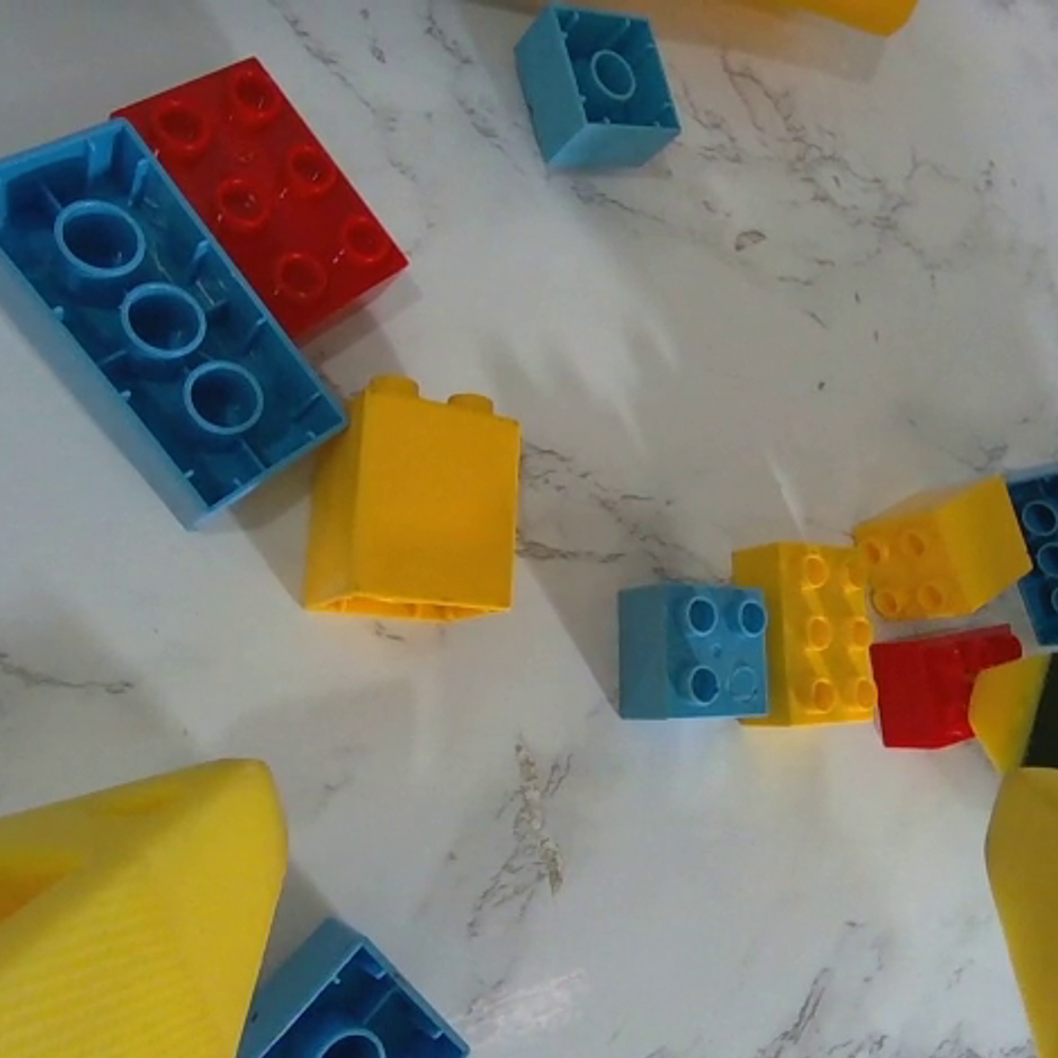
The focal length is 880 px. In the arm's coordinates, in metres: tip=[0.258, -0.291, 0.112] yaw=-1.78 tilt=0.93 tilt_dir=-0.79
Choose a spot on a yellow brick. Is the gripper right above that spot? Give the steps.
Yellow brick: at (948, 550)
Spot straight below the gripper: (337, 771)
Error right in the image ≈ 0.158 m
Error up in the image ≈ 0.059 m
Image right, in the arm's axes = (cos(yaw), sin(yaw)) = (cos(-1.78), sin(-1.78)) = (-0.208, -0.978)
Image up, in the arm's axes = (-sin(yaw), cos(yaw)) = (0.978, -0.208)
Move = error right × image right + error up × image up = 0.158 × (-0.208, -0.978) + 0.059 × (0.978, -0.208) = (0.025, -0.167) m
Goal = tip + move = (0.258, -0.291) + (0.025, -0.167) = (0.283, -0.458) m
Length of the move = √(0.025² + (-0.167)²) = 0.169 m
Lined up (within 0.02 m)? 0.169 ≥ 0.02, so no
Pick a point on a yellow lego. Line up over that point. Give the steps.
Yellow lego: at (413, 516)
Spot straight below the gripper: (337, 771)
Error right in the image ≈ 0.000 m
Error up in the image ≈ 0.046 m
Image right, in the arm's axes = (cos(yaw), sin(yaw)) = (cos(-1.78), sin(-1.78)) = (-0.208, -0.978)
Image up, in the arm's axes = (-sin(yaw), cos(yaw)) = (0.978, -0.208)
Move = error right × image right + error up × image up = 0.000 × (-0.208, -0.978) + 0.046 × (0.978, -0.208) = (0.045, -0.010) m
Goal = tip + move = (0.258, -0.291) + (0.045, -0.010) = (0.303, -0.301) m
Length of the move = √(0.045² + (-0.010)²) = 0.046 m
Lined up before moving (within 0.02 m)? 0.046 ≥ 0.02, so no
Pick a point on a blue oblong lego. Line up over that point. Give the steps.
Blue oblong lego: at (77, 230)
Spot straight below the gripper: (337, 771)
Error right in the image ≈ -0.057 m
Error up in the image ≈ 0.090 m
Image right, in the arm's axes = (cos(yaw), sin(yaw)) = (cos(-1.78), sin(-1.78)) = (-0.208, -0.978)
Image up, in the arm's axes = (-sin(yaw), cos(yaw)) = (0.978, -0.208)
Move = error right × image right + error up × image up = -0.057 × (-0.208, -0.978) + 0.090 × (0.978, -0.208) = (0.100, 0.037) m
Goal = tip + move = (0.258, -0.291) + (0.100, 0.037) = (0.358, -0.254) m
Length of the move = √(0.100² + 0.037²) = 0.107 m
Lined up before moving (within 0.02 m)? 0.107 ≥ 0.02, so no
